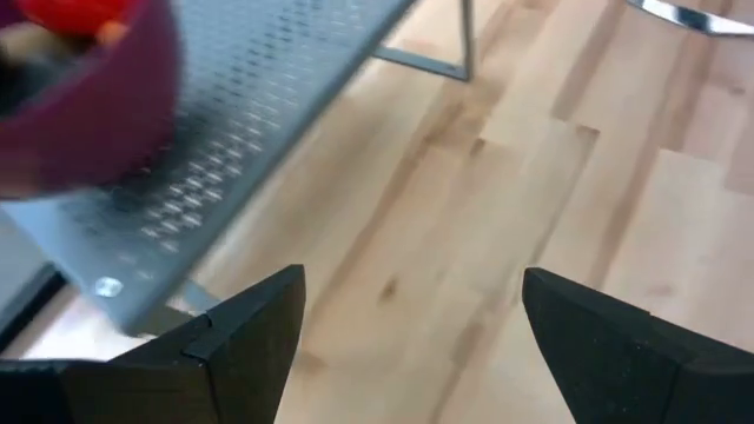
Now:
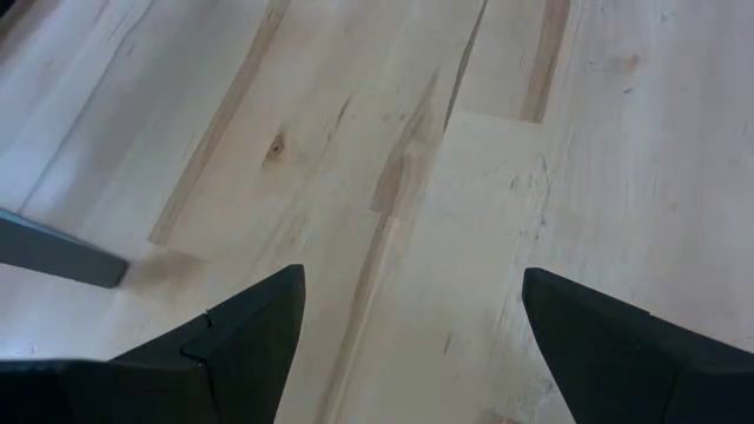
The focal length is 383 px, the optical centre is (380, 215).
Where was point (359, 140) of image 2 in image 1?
[450, 301]
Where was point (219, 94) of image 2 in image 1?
[353, 236]
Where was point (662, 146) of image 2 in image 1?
hidden
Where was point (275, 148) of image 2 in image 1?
[388, 290]
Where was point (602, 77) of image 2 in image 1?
[639, 296]
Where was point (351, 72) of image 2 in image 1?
[451, 243]
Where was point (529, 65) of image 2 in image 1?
[584, 272]
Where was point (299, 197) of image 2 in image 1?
[401, 334]
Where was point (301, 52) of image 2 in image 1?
[416, 216]
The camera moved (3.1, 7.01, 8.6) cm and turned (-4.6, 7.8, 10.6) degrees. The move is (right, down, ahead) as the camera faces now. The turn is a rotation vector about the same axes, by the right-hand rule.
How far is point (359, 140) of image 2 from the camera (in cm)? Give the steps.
Match in image 1: (450, 301)
Lens distortion: small
With the camera's turn undone = (450, 301) rotated by (4.6, -7.8, -10.6) degrees = (408, 259)
Parallax in y = 259 − 140 = 119 px
Pixels from centre = 259 − 215 = 44 px
Depth = (focal length × move down − pixels from centre × move ahead) / parallax = (383 × 7.01 − 44 × 8.6) / 119 = (2684.83 − 378.4) / 119 = 2306.43 / 119 = 19.4 cm
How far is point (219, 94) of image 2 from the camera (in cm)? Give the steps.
Match in image 1: (353, 236)
Lens distortion: small
With the camera's turn undone = (353, 236) rotated by (4.6, -7.8, -10.6) degrees = (302, 215)
Parallax in y = 215 − 94 = 121 px
Pixels from centre = 215 − 215 = 0 px
Depth = (focal length × move down − pixels from centre × move ahead) / parallax = (383 × 7.01 − 0 × 8.6) / 121 = (2684.83 − 0) / 121 = 2684.83 / 121 = 22.2 cm
